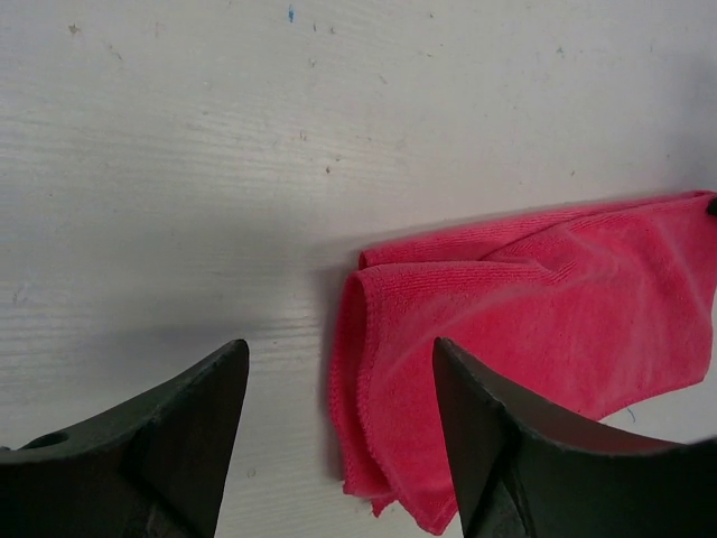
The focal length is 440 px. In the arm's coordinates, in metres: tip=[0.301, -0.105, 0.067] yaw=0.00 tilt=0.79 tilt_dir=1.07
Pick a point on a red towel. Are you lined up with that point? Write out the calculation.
Red towel: pixel (584, 303)
Where the gripper would land if lowered vertically: (292, 308)
Error right in the image ≈ 0.183 m
Error up in the image ≈ -0.013 m
Image right, in the arm's axes = (cos(yaw), sin(yaw)) = (cos(0.00), sin(0.00)) = (1.000, 0.000)
Image up, in the arm's axes = (-sin(yaw), cos(yaw)) = (0.000, 1.000)
Move = error right × image right + error up × image up = 0.183 × (1.000, 0.000) + (-0.013) × (0.000, 1.000) = (0.183, -0.013) m
New position = tip + move = (0.301, -0.105) + (0.183, -0.013) = (0.484, -0.118) m
Distance to move = √(0.183² + (-0.013)²) = 0.183 m
Lined up (within 0.02 m)? 0.183 ≥ 0.02, so no
